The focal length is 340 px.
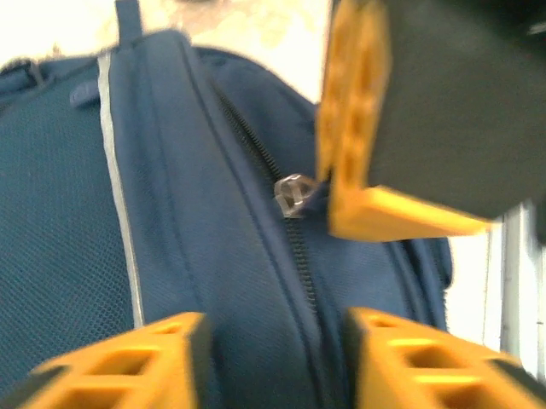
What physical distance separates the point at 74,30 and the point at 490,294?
0.457 metres

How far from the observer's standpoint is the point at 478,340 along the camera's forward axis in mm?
239

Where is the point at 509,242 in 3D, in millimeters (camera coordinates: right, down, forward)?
(198, 31, 274)

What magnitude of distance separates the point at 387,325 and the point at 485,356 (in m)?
0.020

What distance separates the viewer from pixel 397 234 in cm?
8.2

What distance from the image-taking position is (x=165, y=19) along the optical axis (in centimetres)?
35.9

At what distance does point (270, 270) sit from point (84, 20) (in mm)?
385

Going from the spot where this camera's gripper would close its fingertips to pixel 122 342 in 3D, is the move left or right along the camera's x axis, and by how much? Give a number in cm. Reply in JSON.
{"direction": "left", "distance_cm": 3.4}

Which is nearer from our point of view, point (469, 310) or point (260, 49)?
point (469, 310)

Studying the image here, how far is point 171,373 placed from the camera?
6.1 cm

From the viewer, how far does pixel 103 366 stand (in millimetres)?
65

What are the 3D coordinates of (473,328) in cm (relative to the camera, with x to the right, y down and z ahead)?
(14.8, 9.1, 24.2)

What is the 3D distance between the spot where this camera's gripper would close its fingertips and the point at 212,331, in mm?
18

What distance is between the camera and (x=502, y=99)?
0.055m

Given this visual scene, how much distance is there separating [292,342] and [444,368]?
0.039 meters

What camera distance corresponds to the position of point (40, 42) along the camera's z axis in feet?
1.095

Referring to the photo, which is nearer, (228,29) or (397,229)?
(397,229)

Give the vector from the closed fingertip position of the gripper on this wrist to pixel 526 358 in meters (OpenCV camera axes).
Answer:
(0.182, 0.075, 0.144)

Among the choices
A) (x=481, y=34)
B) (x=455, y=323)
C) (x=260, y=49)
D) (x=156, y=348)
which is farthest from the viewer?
(x=260, y=49)

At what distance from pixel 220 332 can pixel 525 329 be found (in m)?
0.260

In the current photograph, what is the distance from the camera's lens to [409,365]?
0.072m

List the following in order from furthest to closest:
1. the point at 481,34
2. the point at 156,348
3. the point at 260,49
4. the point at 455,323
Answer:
the point at 260,49 → the point at 455,323 → the point at 156,348 → the point at 481,34

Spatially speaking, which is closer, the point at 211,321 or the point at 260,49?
the point at 211,321

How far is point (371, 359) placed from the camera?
65 millimetres

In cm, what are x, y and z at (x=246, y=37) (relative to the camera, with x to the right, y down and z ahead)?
(-2.4, -17.7, 35.3)

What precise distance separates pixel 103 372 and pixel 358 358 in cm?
5.3

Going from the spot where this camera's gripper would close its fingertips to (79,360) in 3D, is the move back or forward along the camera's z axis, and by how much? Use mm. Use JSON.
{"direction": "back", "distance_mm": 27}
